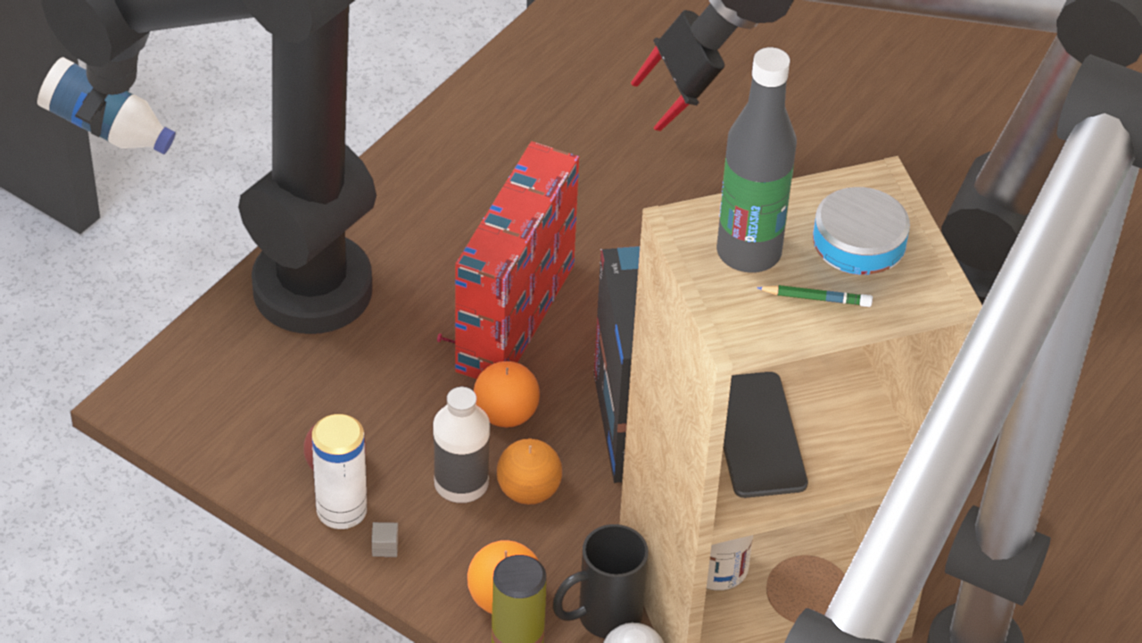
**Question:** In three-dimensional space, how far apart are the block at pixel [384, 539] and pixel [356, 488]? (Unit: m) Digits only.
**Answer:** 0.06

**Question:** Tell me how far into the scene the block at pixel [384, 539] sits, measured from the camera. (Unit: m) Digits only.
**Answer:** 2.78

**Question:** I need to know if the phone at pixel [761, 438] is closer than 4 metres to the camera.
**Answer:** yes

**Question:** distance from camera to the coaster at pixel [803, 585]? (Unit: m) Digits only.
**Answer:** 2.77

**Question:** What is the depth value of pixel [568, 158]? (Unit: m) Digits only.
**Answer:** 2.95

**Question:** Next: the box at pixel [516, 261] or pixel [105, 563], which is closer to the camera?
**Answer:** box at pixel [516, 261]

